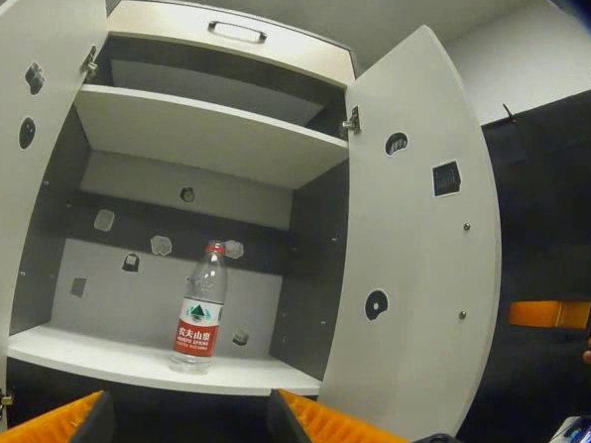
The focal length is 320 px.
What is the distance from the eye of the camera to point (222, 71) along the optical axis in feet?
1.781

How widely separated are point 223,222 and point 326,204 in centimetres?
23.0

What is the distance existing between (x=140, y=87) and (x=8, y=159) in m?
0.460

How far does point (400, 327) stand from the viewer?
338 millimetres

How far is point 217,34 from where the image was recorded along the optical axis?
0.475 metres

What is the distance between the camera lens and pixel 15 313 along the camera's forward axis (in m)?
0.287

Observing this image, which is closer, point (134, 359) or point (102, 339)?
point (134, 359)

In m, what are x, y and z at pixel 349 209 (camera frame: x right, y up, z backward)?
(0.087, 0.022, -0.503)

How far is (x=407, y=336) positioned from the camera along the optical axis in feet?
1.063

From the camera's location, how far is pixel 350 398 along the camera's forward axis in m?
0.357

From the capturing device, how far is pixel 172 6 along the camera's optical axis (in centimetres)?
46.0

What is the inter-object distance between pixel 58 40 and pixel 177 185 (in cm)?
44.2

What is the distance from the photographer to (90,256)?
53.1 centimetres

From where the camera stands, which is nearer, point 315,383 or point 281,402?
point 281,402

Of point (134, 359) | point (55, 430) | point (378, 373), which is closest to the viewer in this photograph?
point (55, 430)

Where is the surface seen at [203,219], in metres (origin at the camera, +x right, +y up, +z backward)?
(-0.194, 0.005, -0.654)

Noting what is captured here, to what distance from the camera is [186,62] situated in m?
0.512

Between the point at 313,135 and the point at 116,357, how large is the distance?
50.4 centimetres

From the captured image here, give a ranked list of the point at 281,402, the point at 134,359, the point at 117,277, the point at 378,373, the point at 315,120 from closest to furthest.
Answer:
the point at 281,402
the point at 378,373
the point at 134,359
the point at 117,277
the point at 315,120

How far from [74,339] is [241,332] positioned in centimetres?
35.3

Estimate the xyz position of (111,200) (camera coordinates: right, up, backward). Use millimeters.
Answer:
(-373, 54, -572)

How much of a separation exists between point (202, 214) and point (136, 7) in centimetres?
52.5

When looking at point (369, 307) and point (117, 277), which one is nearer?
point (369, 307)
